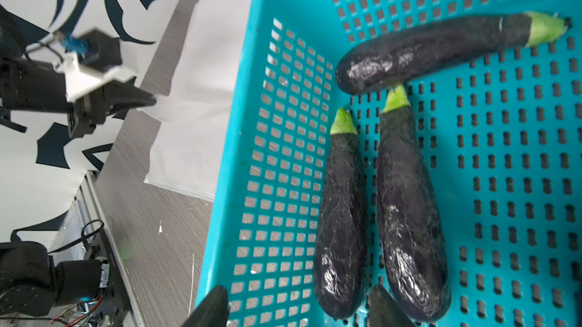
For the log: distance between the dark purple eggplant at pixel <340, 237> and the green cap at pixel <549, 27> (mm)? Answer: approximately 190 mm
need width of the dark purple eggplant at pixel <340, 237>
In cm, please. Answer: approximately 3.5 cm
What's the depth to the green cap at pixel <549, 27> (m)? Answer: approximately 0.158 m
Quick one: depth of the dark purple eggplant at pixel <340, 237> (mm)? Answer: approximately 175 mm
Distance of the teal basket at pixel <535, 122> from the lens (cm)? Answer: approximately 16.2 cm
